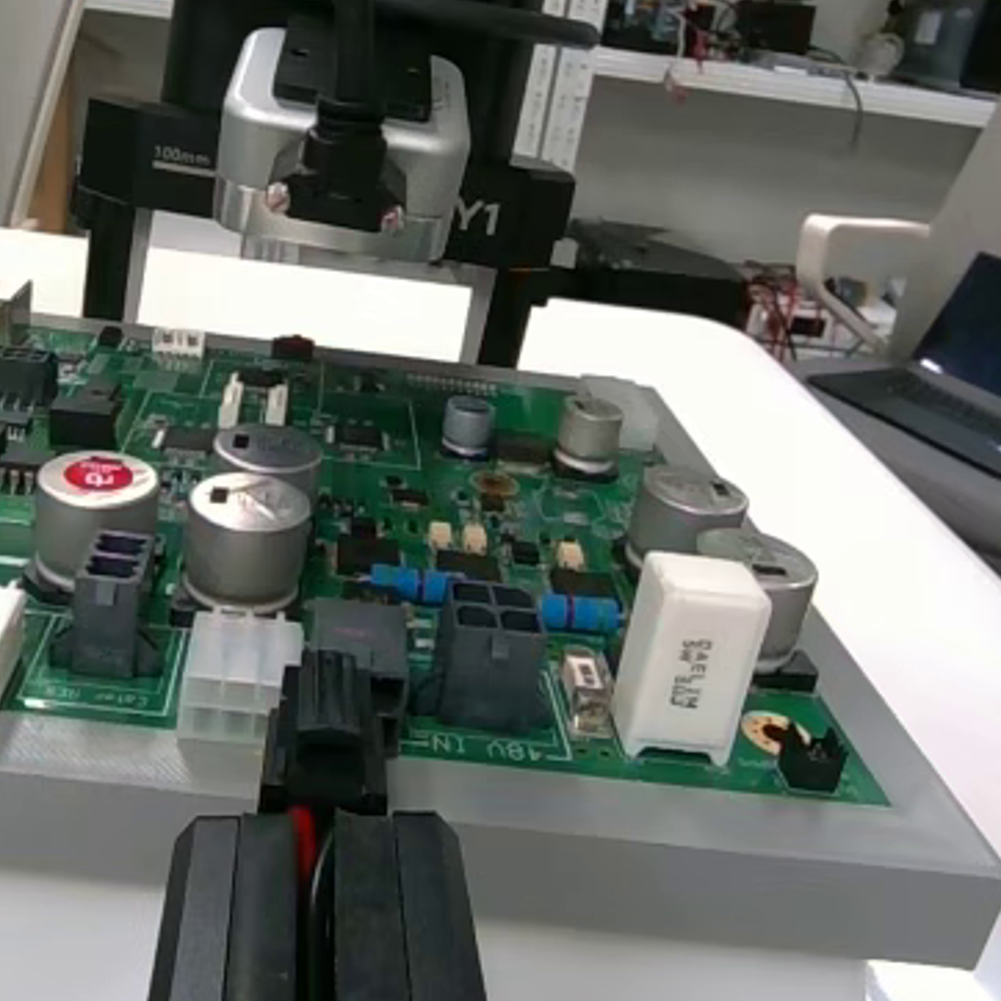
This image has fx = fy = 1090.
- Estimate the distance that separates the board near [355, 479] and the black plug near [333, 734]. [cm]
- 9.9 cm.
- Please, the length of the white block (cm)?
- 2.6 cm.
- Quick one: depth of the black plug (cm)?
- 11.4 cm.
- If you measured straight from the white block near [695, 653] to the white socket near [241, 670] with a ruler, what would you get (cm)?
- 5.7 cm.
